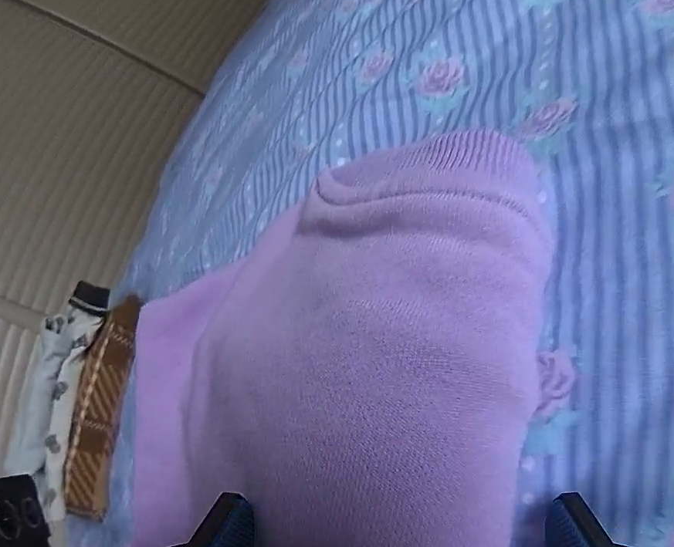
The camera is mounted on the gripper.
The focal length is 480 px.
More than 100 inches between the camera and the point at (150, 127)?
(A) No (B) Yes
A
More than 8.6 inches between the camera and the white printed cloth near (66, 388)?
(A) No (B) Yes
B
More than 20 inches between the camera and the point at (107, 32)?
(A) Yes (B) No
A
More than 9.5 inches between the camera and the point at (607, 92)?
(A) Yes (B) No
B
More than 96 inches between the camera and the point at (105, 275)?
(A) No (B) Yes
A
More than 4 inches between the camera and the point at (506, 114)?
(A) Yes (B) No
A
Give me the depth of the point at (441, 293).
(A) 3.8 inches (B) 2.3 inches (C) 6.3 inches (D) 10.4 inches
A
